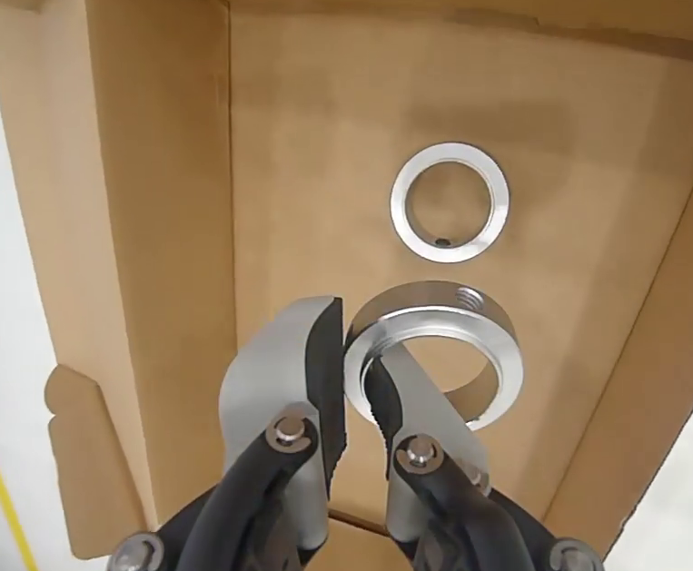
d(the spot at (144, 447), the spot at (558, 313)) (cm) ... 23
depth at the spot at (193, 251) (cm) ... 23
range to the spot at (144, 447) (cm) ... 23
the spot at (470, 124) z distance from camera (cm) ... 19
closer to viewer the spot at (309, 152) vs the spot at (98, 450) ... spot at (309, 152)
